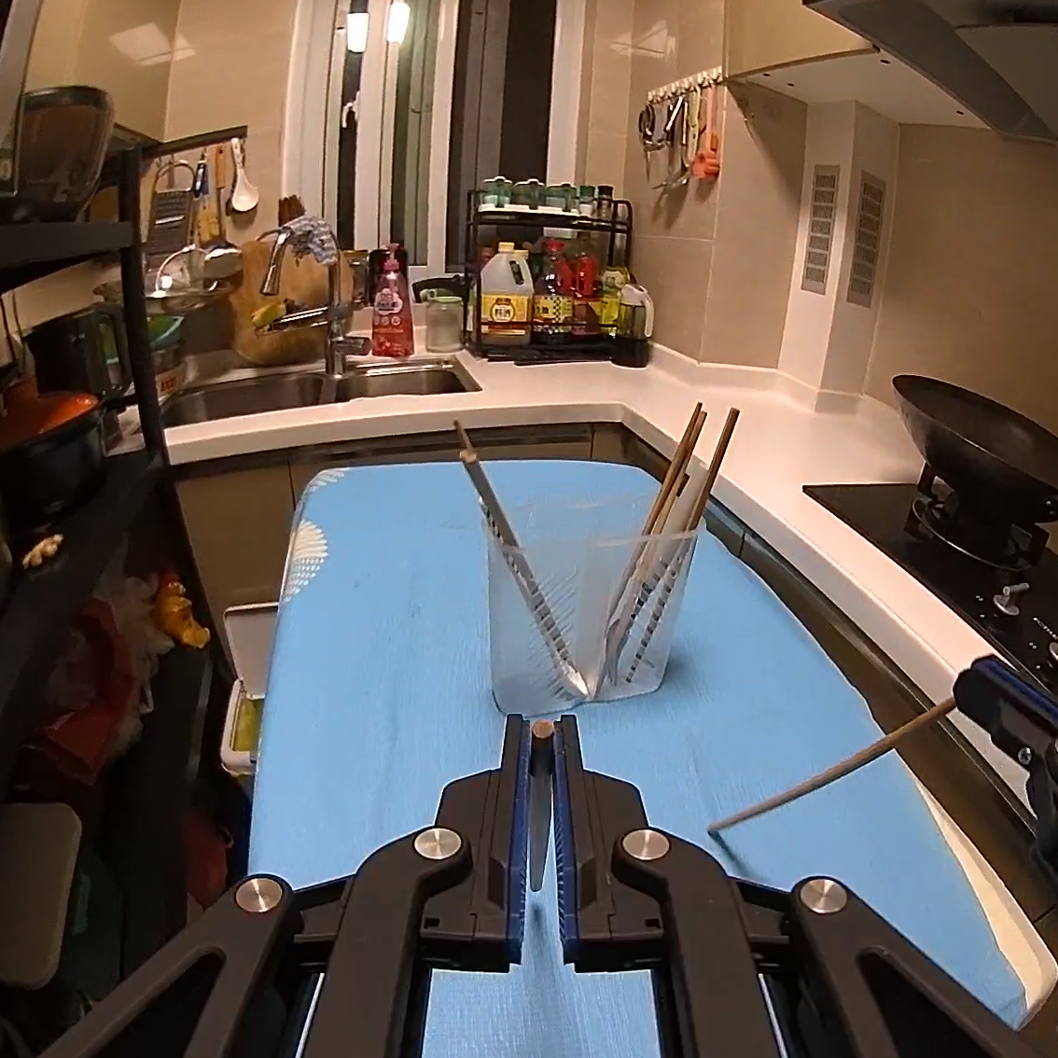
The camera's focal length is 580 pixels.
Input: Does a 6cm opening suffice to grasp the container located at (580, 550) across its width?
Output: no
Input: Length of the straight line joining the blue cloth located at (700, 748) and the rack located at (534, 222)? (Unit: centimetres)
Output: 125.4cm
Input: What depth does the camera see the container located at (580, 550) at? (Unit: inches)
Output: 14.8in
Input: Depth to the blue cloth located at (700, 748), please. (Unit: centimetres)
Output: 41.6cm
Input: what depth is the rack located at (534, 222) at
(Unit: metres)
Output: 1.170m
